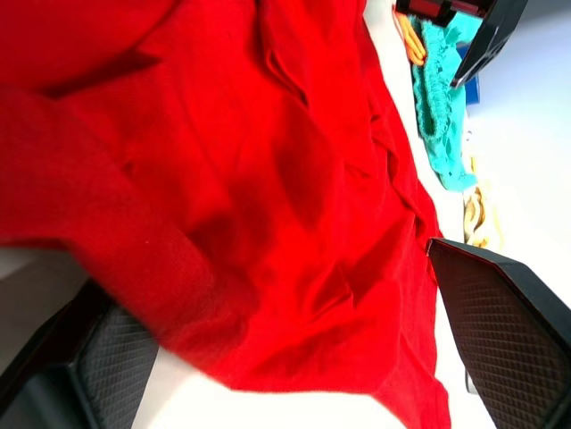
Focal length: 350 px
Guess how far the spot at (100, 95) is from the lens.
approx. 0.074 m
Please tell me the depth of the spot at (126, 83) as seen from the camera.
approx. 0.077 m
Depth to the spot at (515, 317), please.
approx. 0.065 m
